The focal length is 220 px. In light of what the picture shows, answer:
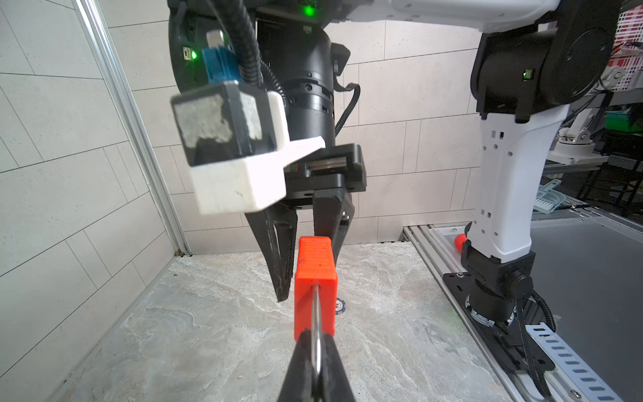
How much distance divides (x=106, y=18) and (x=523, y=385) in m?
1.02

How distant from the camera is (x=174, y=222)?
71.2cm

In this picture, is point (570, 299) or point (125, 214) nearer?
point (570, 299)

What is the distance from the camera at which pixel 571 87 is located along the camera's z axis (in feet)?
0.71

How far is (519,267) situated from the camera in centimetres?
34.3

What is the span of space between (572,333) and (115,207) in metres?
0.95

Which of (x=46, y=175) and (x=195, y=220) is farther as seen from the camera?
(x=195, y=220)

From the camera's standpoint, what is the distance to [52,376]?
1.306ft

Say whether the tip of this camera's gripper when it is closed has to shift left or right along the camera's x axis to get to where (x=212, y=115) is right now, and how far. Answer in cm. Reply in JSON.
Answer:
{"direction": "left", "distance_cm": 3.3}

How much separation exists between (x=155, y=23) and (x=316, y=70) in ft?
1.89

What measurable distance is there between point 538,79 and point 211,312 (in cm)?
61.8

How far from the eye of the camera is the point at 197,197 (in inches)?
3.42

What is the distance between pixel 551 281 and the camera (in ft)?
1.55

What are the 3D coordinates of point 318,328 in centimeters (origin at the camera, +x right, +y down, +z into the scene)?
(0.3, 4.1, 8.6)

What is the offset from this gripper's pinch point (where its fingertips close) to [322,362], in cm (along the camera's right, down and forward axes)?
(0.5, -0.5, -2.1)

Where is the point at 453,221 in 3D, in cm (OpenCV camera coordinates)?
(45.1, 2.5, 70.5)

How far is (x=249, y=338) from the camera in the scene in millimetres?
436

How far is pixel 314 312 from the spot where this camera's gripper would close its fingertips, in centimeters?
1.2

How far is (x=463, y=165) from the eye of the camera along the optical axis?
63.2 cm

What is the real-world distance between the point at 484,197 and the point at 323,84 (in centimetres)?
29.1

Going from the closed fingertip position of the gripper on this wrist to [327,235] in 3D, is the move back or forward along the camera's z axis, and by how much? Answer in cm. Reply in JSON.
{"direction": "forward", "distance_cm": 6.5}

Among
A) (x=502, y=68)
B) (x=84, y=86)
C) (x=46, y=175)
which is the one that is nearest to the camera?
(x=502, y=68)

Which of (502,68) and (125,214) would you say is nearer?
(502,68)

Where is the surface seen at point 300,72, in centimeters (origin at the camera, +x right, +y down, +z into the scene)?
(-0.7, -10.1, 17.2)

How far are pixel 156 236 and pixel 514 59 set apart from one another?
0.82 meters

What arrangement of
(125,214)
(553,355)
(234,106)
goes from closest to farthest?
(234,106) → (553,355) → (125,214)

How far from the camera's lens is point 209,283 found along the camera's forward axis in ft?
1.91
